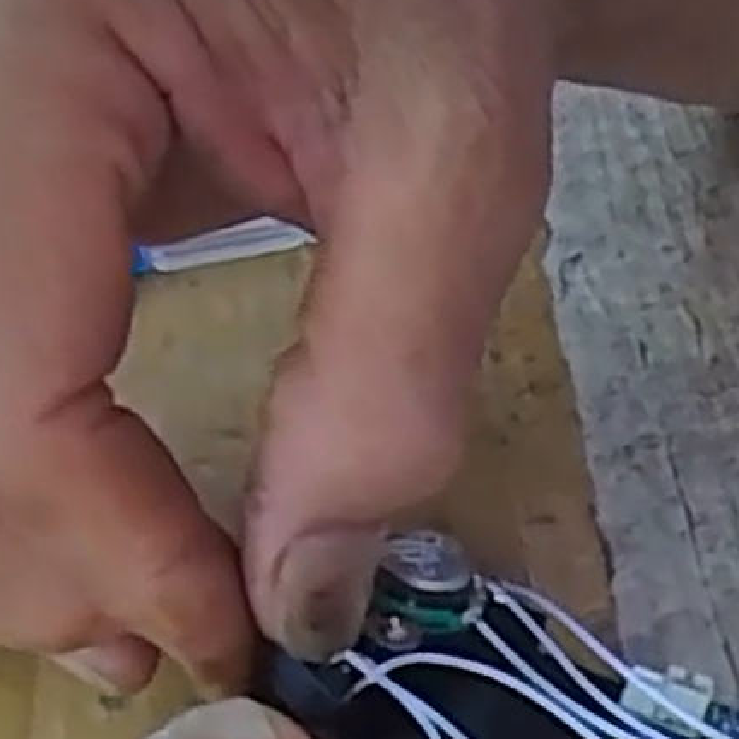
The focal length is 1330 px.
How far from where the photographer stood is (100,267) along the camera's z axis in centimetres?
14.2

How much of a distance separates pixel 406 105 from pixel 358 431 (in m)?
0.038

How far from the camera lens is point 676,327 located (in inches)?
10.30

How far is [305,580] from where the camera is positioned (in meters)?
0.154

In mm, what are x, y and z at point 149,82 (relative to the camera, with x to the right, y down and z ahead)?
(-24, -31, 145)

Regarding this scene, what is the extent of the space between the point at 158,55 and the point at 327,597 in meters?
0.065

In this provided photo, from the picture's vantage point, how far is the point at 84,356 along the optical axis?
0.142 metres

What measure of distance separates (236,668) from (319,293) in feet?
0.146

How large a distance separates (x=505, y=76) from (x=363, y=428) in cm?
4.5

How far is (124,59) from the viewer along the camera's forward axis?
141mm

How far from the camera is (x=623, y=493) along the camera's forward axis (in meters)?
0.236

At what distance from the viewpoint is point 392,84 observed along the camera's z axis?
0.152 metres

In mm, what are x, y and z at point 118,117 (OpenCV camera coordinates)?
(-27, -27, 143)

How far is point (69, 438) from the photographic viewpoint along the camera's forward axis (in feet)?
0.464

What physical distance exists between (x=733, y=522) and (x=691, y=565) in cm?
1.2

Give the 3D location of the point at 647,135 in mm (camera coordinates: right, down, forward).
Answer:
(64, -53, 302)

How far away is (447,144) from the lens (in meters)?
0.150
